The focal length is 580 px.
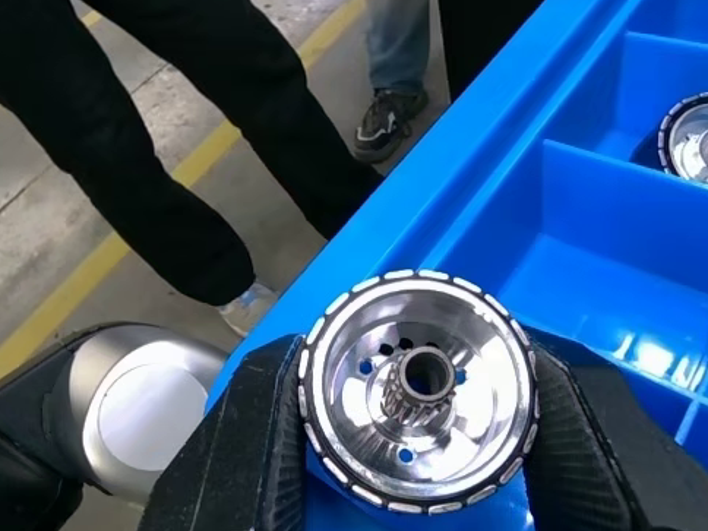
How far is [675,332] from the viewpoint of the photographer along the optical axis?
159 mm

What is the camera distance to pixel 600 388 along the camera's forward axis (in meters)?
0.076

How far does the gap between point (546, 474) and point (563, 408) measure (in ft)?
0.037

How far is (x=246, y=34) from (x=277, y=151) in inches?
6.98

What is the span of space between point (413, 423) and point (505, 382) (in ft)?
0.048

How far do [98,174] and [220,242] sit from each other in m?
0.213

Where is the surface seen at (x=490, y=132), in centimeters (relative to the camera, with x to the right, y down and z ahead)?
(3.2, -3.1, 13.9)

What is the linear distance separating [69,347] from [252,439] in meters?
0.278

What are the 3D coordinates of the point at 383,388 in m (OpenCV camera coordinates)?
(0.005, 0.019, 0.087)

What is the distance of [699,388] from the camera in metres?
0.116

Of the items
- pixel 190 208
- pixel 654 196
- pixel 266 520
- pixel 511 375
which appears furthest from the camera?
pixel 190 208

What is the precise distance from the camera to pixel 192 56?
31.22 inches

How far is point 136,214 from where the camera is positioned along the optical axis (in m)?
0.838

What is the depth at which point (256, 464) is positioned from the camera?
6.6cm

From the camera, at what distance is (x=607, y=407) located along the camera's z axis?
0.072m

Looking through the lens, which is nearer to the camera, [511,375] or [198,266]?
[511,375]

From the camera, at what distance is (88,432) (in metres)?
0.271

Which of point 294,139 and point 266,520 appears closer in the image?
point 266,520

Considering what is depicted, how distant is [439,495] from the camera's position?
78mm

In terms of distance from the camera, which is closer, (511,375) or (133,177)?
(511,375)

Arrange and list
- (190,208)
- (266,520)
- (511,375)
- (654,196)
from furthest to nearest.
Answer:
(190,208) → (654,196) → (511,375) → (266,520)

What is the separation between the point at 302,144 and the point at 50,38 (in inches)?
14.52

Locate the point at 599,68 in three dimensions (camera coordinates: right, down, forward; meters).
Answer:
(0.068, -0.055, 0.164)
